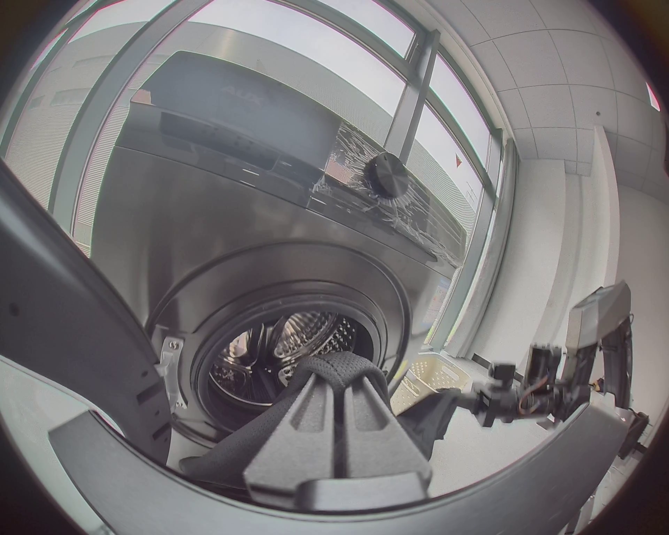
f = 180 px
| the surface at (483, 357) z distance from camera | 160.6 centimetres |
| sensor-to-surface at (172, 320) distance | 15.0 centimetres |
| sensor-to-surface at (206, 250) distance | 14.9 centimetres |
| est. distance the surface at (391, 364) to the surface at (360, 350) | 9.0 centimetres |
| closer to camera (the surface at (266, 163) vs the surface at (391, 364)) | the surface at (266, 163) |
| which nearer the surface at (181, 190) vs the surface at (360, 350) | the surface at (181, 190) |
